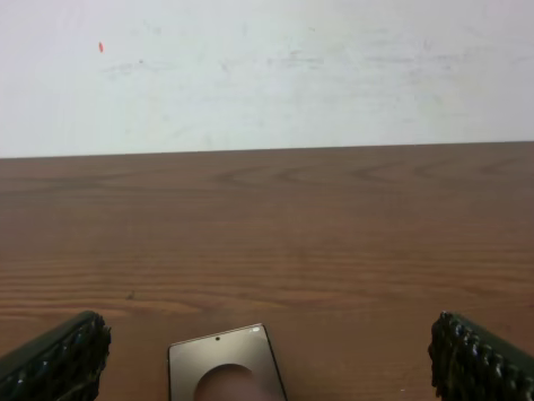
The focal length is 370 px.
Question: If we only count the gripper's forward direction, how far is the phone near (222, 366) from the fingertips?
a: 114 mm b: 203 mm
Answer: a: 114 mm

Question: What left-right shift would put the TCP in line with the phone near (222, 366)?
a: 35 mm to the left b: 35 mm to the right
Answer: a: 35 mm to the left

Question: Looking through the gripper camera, what's the vertical distance between the gripper's aim line and the phone near (222, 366)?
a: 149 mm up b: 149 mm down
Answer: b: 149 mm down

